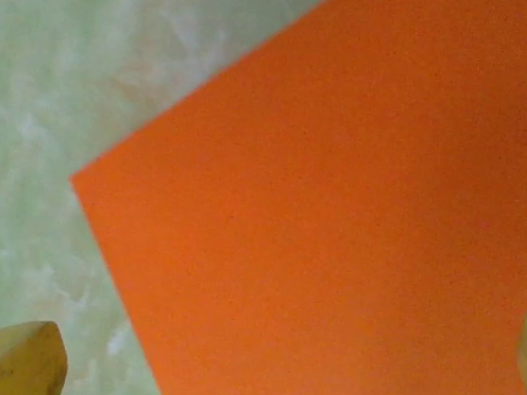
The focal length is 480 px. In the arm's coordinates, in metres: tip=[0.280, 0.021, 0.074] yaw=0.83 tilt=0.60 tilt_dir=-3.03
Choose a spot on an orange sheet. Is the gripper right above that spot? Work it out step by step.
Orange sheet: at (333, 232)
Where the gripper would land: (380, 258)
Gap right in the image ≈ -0.015 m
Gap up in the image ≈ 0.006 m
Image right, in the arm's axes = (cos(yaw), sin(yaw)) = (cos(0.83), sin(0.83)) = (0.675, 0.738)
Image up, in the arm's axes = (-sin(yaw), cos(yaw)) = (-0.738, 0.675)
Move = gap right · image right + gap up · image up = -0.015 · (0.675, 0.738) + 0.006 · (-0.738, 0.675) = (-0.015, -0.007) m
New position = tip + move = (0.280, 0.021) + (-0.015, -0.007) = (0.265, 0.014) m
Length of the move = √((-0.015)² + (-0.007)²) = 0.017 m
Lined up (within 0.02 m)? 0.017 < 0.02, so yes
